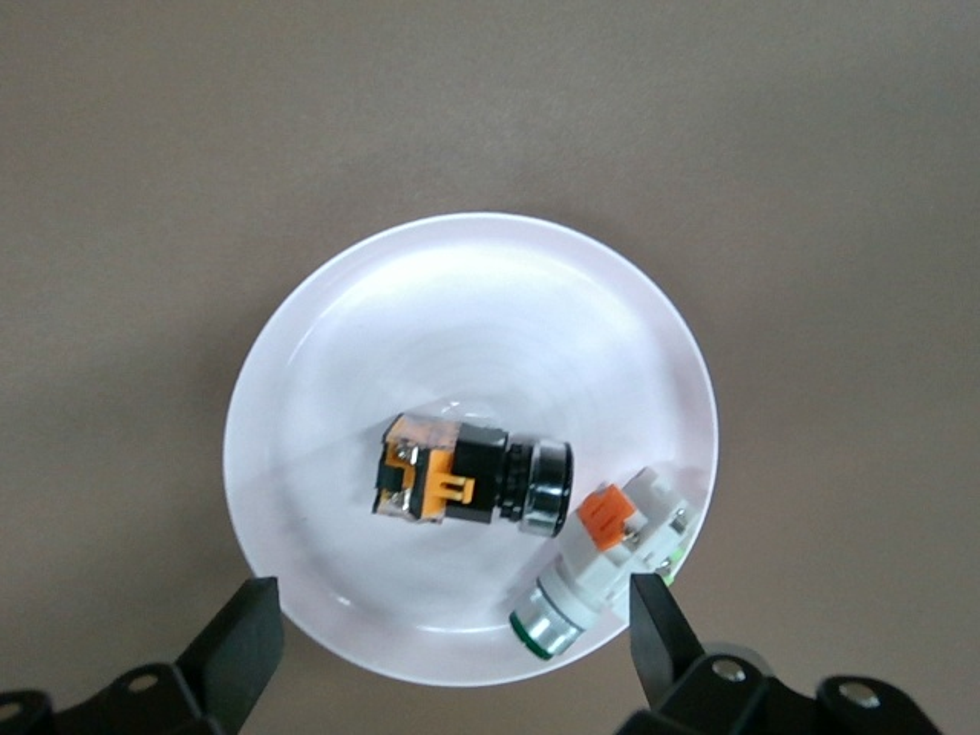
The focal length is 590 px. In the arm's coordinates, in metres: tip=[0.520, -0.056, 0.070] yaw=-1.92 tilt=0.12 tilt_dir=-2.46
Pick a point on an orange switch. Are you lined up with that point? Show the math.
Orange switch: pixel (467, 476)
Going straight down, the gripper lands at: (447, 521)
Error right in the image ≈ 0.008 m
Error up in the image ≈ 0.017 m
Image right, in the arm's axes = (cos(yaw), sin(yaw)) = (cos(-1.92), sin(-1.92)) = (-0.342, -0.940)
Image up, in the arm's axes = (-sin(yaw), cos(yaw)) = (0.940, -0.342)
Move = error right × image right + error up × image up = 0.008 × (-0.342, -0.940) + 0.017 × (0.940, -0.342) = (0.013, -0.013) m
Target = tip + move = (0.520, -0.056) + (0.013, -0.013) = (0.533, -0.069) m
Distance to move = √(0.013² + (-0.013)²) = 0.018 m
Lined up (within 0.02 m)? 0.018 < 0.02, so yes
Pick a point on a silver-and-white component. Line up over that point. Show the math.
Silver-and-white component: pixel (602, 558)
Going straight down, the gripper lands at: (447, 521)
Error right in the image ≈ 0.056 m
Error up in the image ≈ -0.019 m
Image right, in the arm's axes = (cos(yaw), sin(yaw)) = (cos(-1.92), sin(-1.92)) = (-0.342, -0.940)
Image up, in the arm's axes = (-sin(yaw), cos(yaw)) = (0.940, -0.342)
Move = error right × image right + error up × image up = 0.056 × (-0.342, -0.940) + (-0.019) × (0.940, -0.342) = (-0.037, -0.046) m
Target = tip + move = (0.520, -0.056) + (-0.037, -0.046) = (0.483, -0.102) m
Distance to move = √((-0.037)² + (-0.046)²) = 0.059 m
Lined up before moving (within 0.02 m)? 0.059 ≥ 0.02, so no
